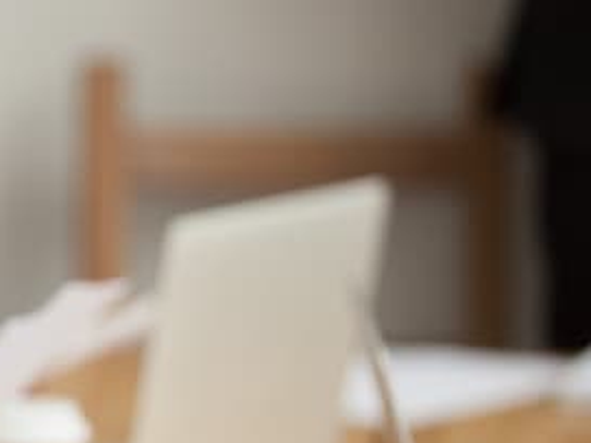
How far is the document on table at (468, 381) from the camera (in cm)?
378.1
